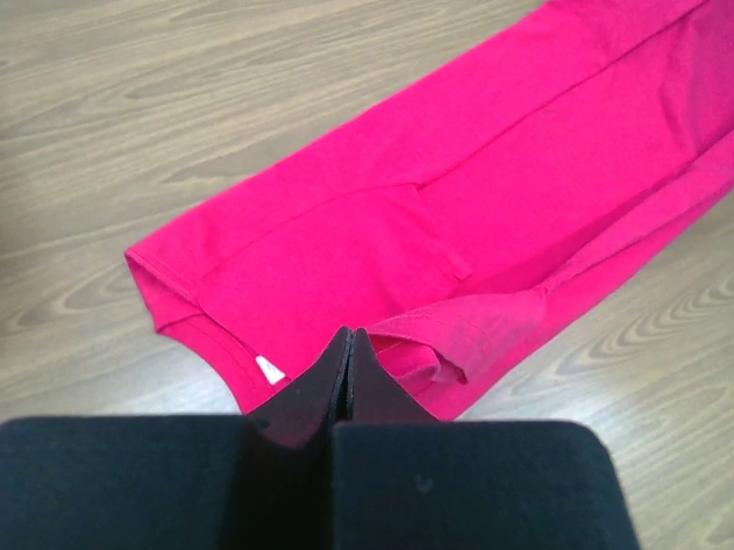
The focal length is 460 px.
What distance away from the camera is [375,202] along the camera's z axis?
0.407 m

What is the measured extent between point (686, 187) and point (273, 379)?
41.3 centimetres

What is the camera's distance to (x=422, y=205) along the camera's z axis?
1.348 feet

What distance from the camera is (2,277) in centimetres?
36.5

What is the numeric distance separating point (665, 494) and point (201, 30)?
1.934 ft

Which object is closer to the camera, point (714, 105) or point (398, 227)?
point (398, 227)

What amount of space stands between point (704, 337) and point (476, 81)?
32.2 centimetres

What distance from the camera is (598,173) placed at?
0.439 meters

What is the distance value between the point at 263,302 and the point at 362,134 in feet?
0.592

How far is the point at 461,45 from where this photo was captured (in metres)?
0.467

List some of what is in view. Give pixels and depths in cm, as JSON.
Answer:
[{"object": "shirt", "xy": [461, 218], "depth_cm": 41.2}]

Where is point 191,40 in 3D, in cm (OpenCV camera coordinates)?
(-16.9, -22.6, 43.8)

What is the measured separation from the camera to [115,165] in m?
0.398

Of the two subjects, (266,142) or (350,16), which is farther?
(350,16)

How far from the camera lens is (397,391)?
0.302 ft

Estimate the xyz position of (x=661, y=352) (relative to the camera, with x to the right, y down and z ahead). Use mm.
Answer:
(263, 70, 400)

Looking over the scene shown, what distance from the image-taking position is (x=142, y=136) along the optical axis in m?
0.408
